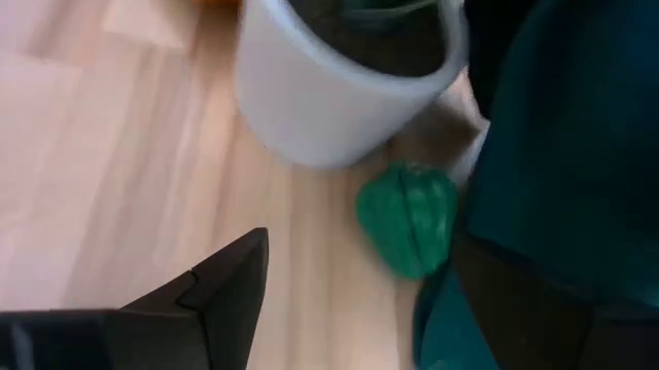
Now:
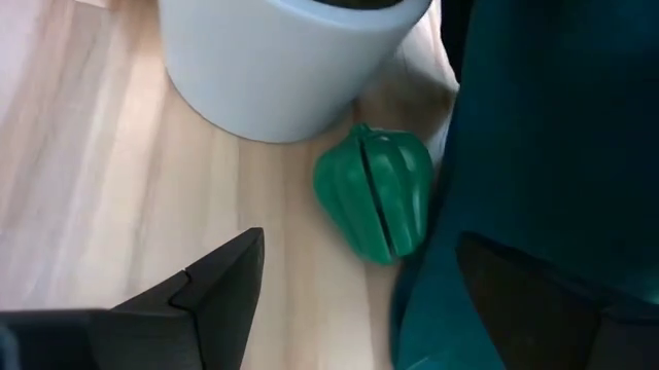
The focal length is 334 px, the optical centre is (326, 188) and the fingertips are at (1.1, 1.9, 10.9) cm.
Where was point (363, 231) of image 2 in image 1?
[398, 251]
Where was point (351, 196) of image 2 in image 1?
[388, 220]
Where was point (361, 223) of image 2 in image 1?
[396, 244]
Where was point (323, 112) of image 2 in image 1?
[363, 148]
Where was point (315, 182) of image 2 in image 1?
[358, 206]
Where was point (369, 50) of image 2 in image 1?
[410, 110]
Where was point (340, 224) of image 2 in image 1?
[377, 243]
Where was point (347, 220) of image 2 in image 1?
[384, 240]
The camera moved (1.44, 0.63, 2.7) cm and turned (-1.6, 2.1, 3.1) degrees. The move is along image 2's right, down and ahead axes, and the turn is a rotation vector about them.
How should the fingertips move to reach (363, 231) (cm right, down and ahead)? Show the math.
Match in image 1: (398, 251)
Lens distortion: small
Without the rotation = (398, 251) rotated by (1.6, -2.1, -3.1) degrees = (388, 237)
Disparity in x = 388 - 363 = 25 px
Pixels from centre = 388 - 326 = 62 px
Depth = (focal length × move right - pixels from centre × move ahead) / disparity = (334 × 1.44 - 62 × 2.7) / 25 = (480.96 - 167.4) / 25 = 313.56 / 25 = 12.5 cm
Right of the camera = (x - centre x) × depth / focal length = (363 - 326) × 12.5 / 334 = 1.4 cm
Down from the camera = (y - centre y) × depth / focal length = (231 - 188) × 12.5 / 334 = 1.6 cm
From the fingertips = (right, down, depth) - fingertips = (1.4, 1.6, 12.5) - (1.1, 1.9, 10.9) = (0.3, -0.3, 1.6) cm
Would the fingertips close on that exact spot? no
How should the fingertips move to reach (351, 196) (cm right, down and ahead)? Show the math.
Match in image 1: (388, 220)
Lens distortion: small
Without the rotation = (388, 220) rotated by (1.6, -2.1, -3.1) degrees = (377, 207)
Disparity in x = 377 - 351 = 26 px
Pixels from centre = 377 - 326 = 51 px
Depth = (focal length × move right - pixels from centre × move ahead) / disparity = (334 × 1.44 - 51 × 2.7) / 26 = (480.96 - 137.7) / 26 = 343.26 / 26 = 13.2 cm
Right of the camera = (x - centre x) × depth / focal length = (351 - 326) × 13.2 / 334 = 1.0 cm
Down from the camera = (y - centre y) × depth / focal length = (196 - 188) × 13.2 / 334 = 0.3 cm
From the fingertips = (right, down, depth) - fingertips = (1.0, 0.3, 13.2) - (1.1, 1.9, 10.9) = (-0.1, -1.6, 2.3) cm
Would the fingertips close on that exact spot? no
